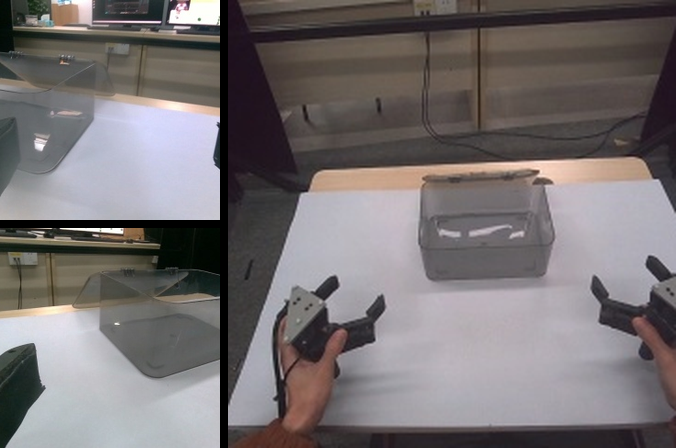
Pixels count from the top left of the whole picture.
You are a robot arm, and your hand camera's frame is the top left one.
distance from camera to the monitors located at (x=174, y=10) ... 1545 mm.
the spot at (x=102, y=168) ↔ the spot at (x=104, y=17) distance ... 1728 mm.
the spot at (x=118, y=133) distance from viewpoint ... 307 mm.
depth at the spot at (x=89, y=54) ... 1505 mm.
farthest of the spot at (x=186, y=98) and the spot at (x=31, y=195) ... The spot at (x=186, y=98).
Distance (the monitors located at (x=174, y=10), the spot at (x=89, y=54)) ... 736 mm.
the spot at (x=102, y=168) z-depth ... 236 mm.
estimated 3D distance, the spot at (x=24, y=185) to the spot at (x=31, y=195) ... 18 mm.
